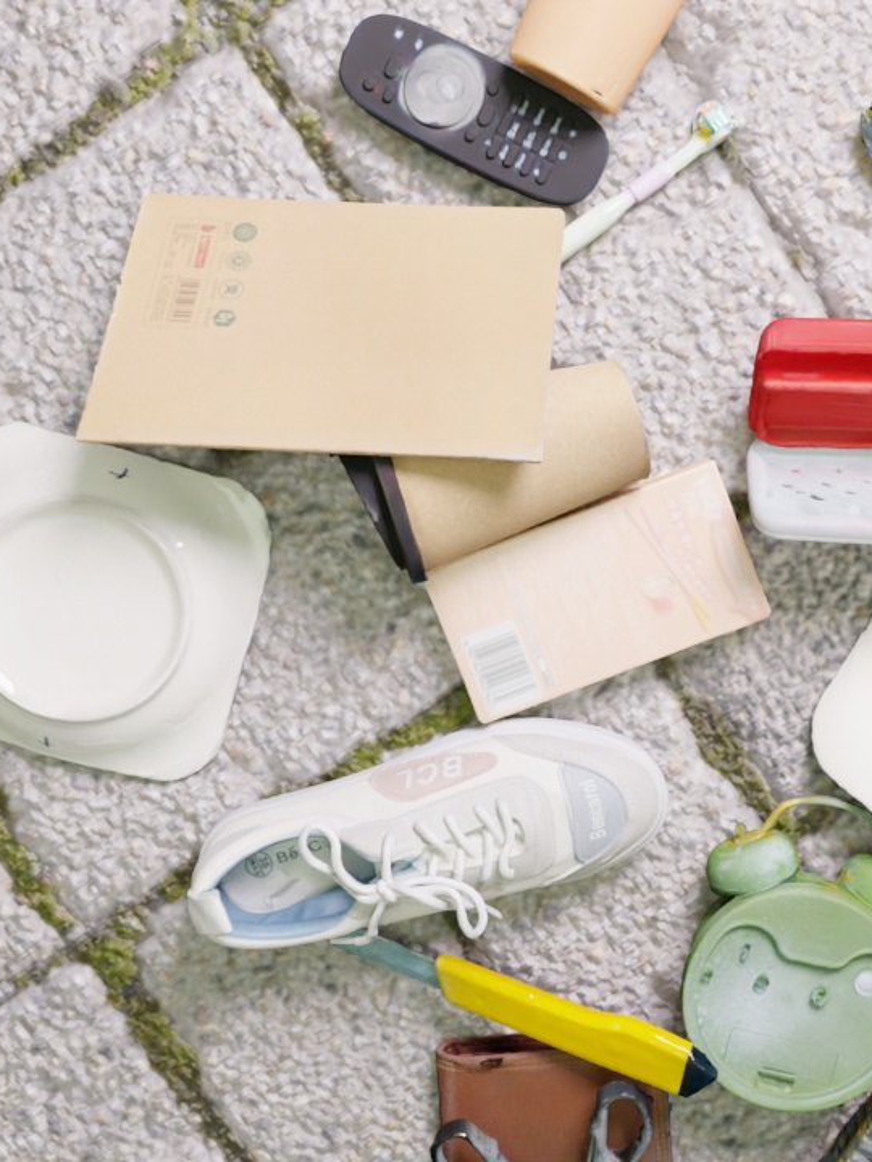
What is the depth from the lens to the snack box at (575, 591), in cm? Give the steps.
Opposite edges: (450, 648), (743, 537)
True size parallel to the image plane ≈ 15.7 cm
Apparent size = sqrt((743 - 450)^2 + (648 - 537)^2) = 313 px
Focal length ≈ 1480 px
Depth = focal length * true size / apparent size = 1480 * 15.7 / 313 = 74.2 cm
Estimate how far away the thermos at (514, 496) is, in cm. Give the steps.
Opposite edges: (371, 522), (636, 400)
True size parallel to the image plane ≈ 13.9 cm
Apparent size = sqrt((636 - 371)^2 + (522 - 400)^2) = 292 px
Depth = focal length * true size / apparent size = 1480 * 13.9 / 292 = 70.5 cm
